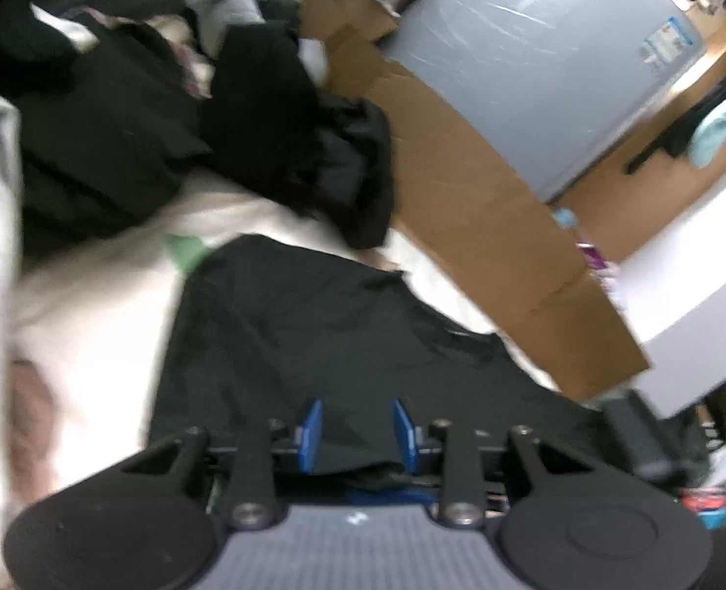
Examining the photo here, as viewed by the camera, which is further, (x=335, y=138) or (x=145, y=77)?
(x=335, y=138)

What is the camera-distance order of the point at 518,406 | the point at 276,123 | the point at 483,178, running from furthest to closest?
1. the point at 483,178
2. the point at 518,406
3. the point at 276,123

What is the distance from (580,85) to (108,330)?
0.706 meters

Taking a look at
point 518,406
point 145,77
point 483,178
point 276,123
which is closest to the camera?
point 145,77

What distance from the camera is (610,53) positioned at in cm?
39.6

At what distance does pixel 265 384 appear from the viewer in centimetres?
23.0

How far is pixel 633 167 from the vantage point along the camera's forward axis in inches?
22.53

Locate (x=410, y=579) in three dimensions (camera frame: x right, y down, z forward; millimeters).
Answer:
(7, 40, 39)

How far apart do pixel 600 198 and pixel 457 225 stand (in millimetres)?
383

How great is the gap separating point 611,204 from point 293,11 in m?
0.759

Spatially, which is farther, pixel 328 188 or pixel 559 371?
pixel 559 371

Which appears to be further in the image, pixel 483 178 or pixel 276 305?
pixel 483 178

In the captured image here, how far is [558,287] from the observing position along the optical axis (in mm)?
565

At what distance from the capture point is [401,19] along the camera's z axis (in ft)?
1.678

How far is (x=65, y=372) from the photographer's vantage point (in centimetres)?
16.5

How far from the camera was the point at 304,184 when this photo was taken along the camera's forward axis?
36.4cm

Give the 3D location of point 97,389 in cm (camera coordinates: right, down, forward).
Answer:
(-16.7, 5.8, 17.6)

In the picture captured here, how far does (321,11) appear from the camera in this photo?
49.5 centimetres

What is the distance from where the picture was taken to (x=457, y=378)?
1.353 feet

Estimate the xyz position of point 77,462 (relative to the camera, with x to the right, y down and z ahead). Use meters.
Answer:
(-0.162, 0.093, 0.139)

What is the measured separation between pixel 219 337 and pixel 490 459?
19.6cm

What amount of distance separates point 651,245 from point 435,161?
0.570 metres

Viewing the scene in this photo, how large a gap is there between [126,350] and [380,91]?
57.1 cm
